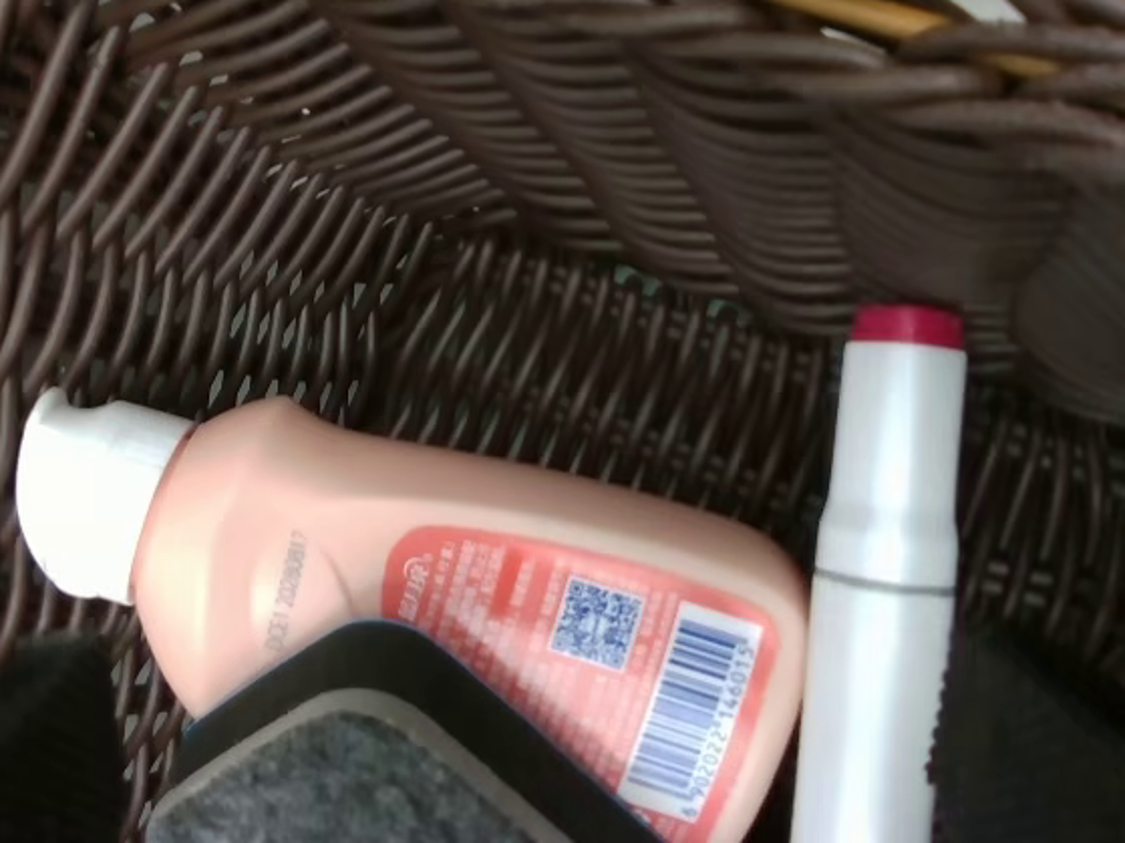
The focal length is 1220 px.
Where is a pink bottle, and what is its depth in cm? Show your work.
Location: (443, 604)
Opposite edges: (17, 498), (799, 704)
Apparent span = sqrt((799 - 17)^2 + (704 - 498)^2) = 809 px
True span: about 11.5 cm
Distance = focal length * true span / apparent span = 1220 * 11.5 / 809 = 17.3 cm
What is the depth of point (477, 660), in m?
0.173
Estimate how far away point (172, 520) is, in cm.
17.2
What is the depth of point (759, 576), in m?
0.174
